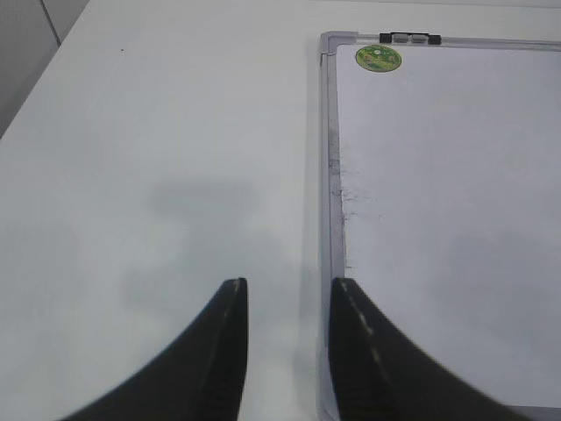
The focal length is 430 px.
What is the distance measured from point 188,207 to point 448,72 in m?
0.316

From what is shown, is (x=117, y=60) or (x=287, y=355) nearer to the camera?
(x=287, y=355)

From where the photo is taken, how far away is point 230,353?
91mm

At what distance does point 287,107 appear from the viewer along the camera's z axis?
17.19 inches

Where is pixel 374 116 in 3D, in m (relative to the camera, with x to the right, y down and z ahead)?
(0.093, -0.079, 0.427)

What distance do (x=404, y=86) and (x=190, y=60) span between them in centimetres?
23.2

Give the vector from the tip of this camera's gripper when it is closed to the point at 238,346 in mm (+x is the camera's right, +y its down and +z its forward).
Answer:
(-12, 0, -19)

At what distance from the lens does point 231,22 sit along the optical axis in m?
0.523

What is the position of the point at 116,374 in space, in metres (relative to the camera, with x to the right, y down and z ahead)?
(-0.105, 0.114, 0.277)

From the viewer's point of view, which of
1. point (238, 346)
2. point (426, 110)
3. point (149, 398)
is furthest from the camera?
point (426, 110)

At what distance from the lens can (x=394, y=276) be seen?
0.320 m

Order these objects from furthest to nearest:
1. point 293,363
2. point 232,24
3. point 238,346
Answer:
point 232,24 > point 293,363 > point 238,346

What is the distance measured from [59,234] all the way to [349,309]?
307 mm

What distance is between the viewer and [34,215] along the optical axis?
0.349 m

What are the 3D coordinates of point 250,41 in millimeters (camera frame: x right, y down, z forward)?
(-35, -179, 501)

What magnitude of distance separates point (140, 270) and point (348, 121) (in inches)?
9.27

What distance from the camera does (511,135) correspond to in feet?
1.358

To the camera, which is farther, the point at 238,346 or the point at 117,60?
the point at 117,60

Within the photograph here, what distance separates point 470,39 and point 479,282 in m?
0.324

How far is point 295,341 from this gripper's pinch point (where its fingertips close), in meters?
0.183

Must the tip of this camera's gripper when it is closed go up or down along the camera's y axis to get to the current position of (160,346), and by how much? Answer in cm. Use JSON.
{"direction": "down", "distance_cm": 6.4}

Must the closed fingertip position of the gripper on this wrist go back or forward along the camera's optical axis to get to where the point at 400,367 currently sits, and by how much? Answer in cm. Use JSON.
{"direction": "back", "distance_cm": 4.4}

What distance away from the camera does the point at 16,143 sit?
0.396 m

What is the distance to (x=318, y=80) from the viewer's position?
462 millimetres

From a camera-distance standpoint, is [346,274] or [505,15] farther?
[505,15]

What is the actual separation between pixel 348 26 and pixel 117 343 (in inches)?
16.84

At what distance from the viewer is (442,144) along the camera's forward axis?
1.329ft
